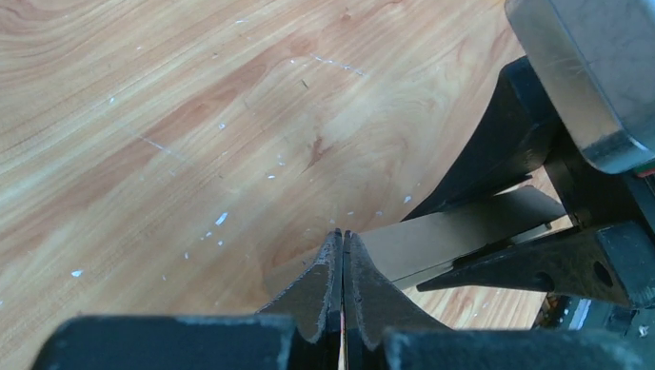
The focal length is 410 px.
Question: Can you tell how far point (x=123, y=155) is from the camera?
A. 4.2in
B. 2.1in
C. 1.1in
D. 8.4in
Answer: D

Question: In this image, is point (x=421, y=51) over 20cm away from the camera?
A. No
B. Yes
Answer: B

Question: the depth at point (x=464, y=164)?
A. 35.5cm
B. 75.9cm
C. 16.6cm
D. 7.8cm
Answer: C

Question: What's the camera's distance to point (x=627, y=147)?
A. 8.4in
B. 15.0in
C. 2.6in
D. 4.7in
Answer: C

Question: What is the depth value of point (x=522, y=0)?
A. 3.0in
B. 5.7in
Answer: A

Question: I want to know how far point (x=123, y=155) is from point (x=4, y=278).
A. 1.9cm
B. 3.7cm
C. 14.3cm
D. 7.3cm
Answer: D

